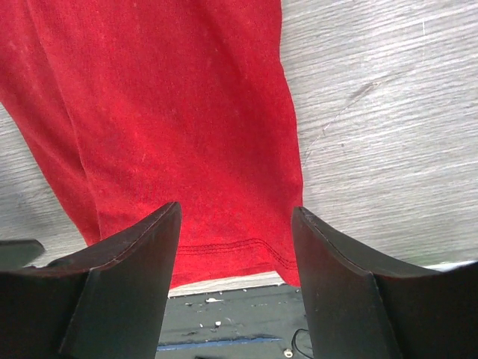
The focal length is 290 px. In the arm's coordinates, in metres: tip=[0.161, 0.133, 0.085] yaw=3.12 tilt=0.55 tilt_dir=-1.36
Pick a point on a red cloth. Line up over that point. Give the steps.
Red cloth: pixel (145, 104)
Going straight down, the gripper lands at: (248, 173)
Offset right in the image: about -0.070 m
Offset up in the image: about 0.048 m
Image right, in the arm's axes = (cos(yaw), sin(yaw)) = (cos(3.12), sin(3.12)) = (-1.000, 0.022)
Image up, in the arm's axes = (-sin(yaw), cos(yaw)) = (-0.022, -1.000)
Move = offset right * image right + offset up * image up = -0.070 * (-1.000, 0.022) + 0.048 * (-0.022, -1.000) = (0.069, -0.050) m
Goal = tip + move = (0.161, 0.133) + (0.069, -0.050) = (0.230, 0.083) m
Length of the move = sqrt(0.069^2 + (-0.050)^2) = 0.085 m
Lined up before the move (within 0.02 m)? 0.085 >= 0.02, so no
